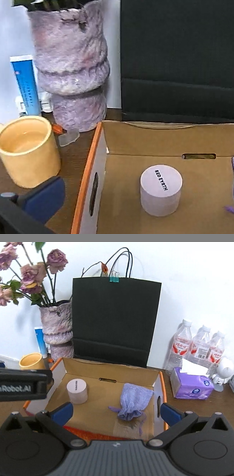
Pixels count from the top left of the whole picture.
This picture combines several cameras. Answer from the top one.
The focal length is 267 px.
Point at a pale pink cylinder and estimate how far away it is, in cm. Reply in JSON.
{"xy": [160, 190], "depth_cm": 33.0}
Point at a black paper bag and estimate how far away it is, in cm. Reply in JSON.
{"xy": [209, 34], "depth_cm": 35.6}
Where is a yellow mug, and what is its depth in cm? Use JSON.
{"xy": [28, 152], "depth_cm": 34.4}
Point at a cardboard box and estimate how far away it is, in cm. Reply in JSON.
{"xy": [149, 138], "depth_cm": 42.4}
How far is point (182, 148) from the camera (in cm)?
43.5
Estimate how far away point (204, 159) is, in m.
0.442
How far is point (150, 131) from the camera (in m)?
0.416
